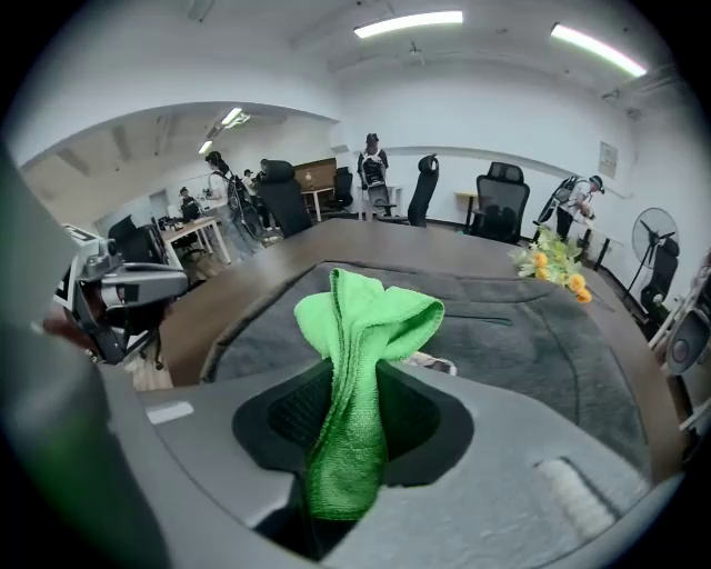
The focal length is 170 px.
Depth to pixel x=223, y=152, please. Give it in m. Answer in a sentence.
The distance from the camera to pixel x=223, y=152 is 4.55 m.
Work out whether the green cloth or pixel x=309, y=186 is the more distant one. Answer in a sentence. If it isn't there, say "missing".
Of the green cloth and pixel x=309, y=186, the one with the larger depth is pixel x=309, y=186.
